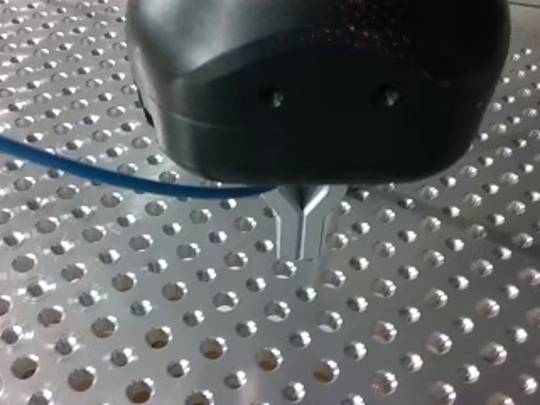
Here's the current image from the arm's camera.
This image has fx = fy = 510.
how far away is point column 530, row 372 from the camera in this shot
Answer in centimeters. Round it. 18 centimeters.
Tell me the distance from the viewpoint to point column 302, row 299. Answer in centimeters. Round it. 20 centimeters.
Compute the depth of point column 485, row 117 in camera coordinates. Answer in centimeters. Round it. 29 centimeters.
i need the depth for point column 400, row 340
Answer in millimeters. 188 millimeters.
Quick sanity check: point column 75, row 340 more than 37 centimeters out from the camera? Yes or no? No.
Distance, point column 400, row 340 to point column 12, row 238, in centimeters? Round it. 16 centimeters.
